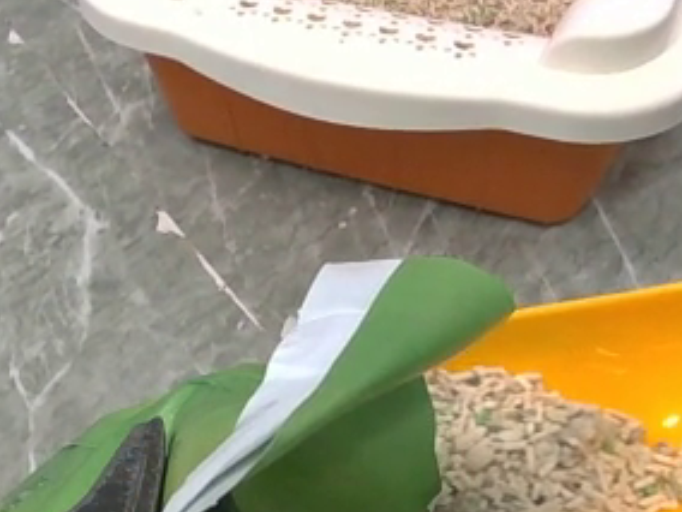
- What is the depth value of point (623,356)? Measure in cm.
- 24.1 centimetres
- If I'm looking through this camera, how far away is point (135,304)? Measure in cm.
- 45.4 centimetres
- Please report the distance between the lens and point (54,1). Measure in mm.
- 612 millimetres
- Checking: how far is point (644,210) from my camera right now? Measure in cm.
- 48.9 centimetres
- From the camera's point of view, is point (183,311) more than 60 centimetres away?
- nope
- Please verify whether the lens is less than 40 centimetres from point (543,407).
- yep
